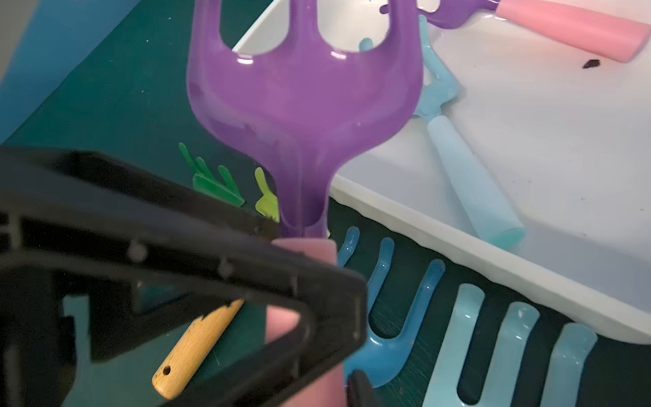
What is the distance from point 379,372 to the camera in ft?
0.735

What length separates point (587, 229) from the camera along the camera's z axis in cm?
24.4

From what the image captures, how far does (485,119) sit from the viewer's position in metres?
0.301

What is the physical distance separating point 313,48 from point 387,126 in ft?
0.096

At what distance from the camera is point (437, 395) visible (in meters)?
0.212

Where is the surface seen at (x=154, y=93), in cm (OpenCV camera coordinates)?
(-23.5, -14.1, 44.6)

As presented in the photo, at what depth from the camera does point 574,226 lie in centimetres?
24.6

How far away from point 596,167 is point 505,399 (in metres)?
0.163

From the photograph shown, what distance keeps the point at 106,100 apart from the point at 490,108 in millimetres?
489

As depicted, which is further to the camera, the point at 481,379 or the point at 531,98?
the point at 531,98

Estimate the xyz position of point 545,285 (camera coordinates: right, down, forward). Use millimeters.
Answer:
(102, 36, 174)

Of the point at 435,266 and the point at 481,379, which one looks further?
the point at 435,266

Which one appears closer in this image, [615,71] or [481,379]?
[481,379]

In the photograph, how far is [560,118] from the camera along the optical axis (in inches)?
11.30

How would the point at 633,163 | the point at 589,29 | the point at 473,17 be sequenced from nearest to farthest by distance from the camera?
1. the point at 633,163
2. the point at 589,29
3. the point at 473,17

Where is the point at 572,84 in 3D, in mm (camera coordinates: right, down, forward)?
(194, -89, 299)

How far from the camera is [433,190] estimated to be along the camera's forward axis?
0.281 meters

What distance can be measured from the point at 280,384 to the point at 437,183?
238 mm

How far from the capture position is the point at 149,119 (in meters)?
0.420

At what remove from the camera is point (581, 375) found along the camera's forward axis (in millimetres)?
209

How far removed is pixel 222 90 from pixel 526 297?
0.726ft

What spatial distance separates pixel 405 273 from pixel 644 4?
0.258 metres

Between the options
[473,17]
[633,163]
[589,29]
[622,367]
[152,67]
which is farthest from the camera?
[152,67]
